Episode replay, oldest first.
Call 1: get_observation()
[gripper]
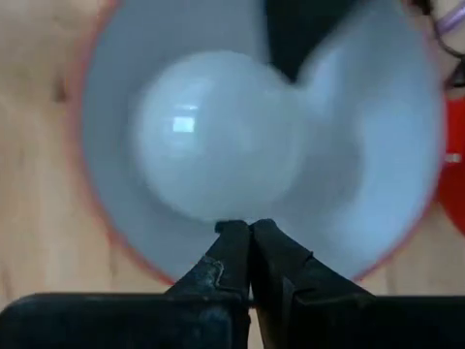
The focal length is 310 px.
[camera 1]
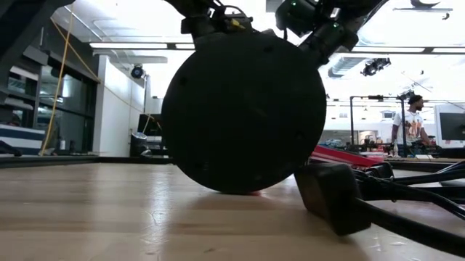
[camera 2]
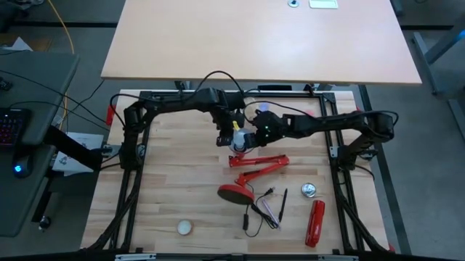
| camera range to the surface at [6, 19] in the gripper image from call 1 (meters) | 0.193 |
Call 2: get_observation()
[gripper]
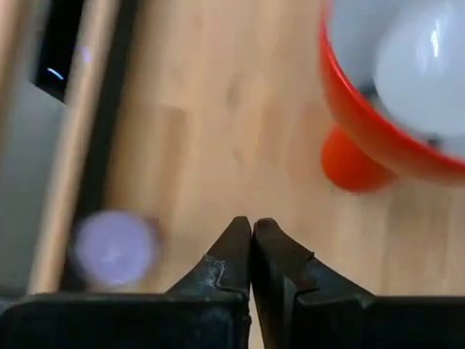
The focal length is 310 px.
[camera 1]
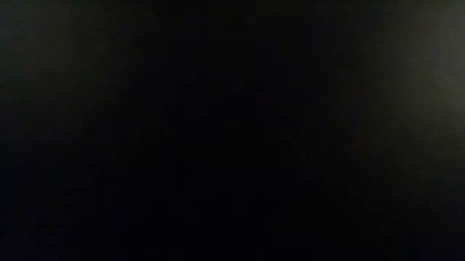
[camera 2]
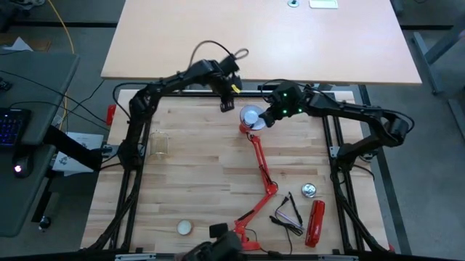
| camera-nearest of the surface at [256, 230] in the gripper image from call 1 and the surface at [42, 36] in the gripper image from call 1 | surface at [256, 230] in the gripper image from call 1 |
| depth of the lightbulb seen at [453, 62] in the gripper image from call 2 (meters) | 0.123 |
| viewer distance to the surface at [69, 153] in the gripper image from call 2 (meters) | 0.226 |
